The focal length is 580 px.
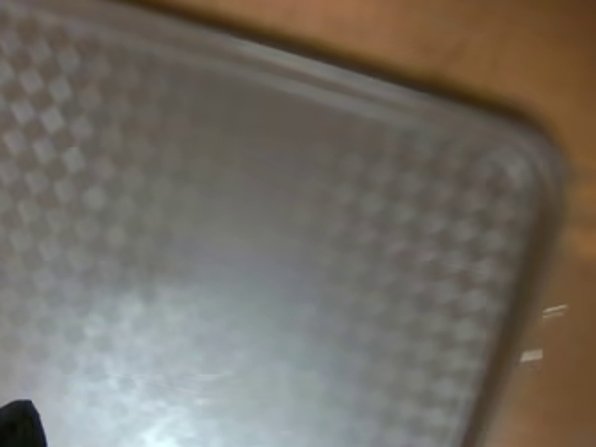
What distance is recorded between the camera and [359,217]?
1.059 feet

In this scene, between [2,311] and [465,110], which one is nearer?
[465,110]

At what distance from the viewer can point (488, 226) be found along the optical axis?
1.044ft

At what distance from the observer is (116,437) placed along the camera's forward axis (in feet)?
1.110

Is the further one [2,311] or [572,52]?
[2,311]

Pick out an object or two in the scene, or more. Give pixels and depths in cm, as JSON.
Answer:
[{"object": "large brown serving tray", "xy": [192, 240], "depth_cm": 33.0}]

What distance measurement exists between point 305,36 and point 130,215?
14.1cm

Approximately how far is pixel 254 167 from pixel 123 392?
0.153m

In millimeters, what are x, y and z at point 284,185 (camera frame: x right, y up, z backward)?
(-7, 21, -325)

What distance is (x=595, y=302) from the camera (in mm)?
319

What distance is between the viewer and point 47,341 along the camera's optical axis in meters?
0.338

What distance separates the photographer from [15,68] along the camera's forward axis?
0.330 m

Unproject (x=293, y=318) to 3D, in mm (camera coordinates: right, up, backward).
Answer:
(-2, -54, -328)

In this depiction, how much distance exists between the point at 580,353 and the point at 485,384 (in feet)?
0.189

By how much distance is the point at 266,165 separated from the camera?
0.325 metres

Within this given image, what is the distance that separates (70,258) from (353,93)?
0.614 ft

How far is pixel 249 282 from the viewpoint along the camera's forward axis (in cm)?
32.9
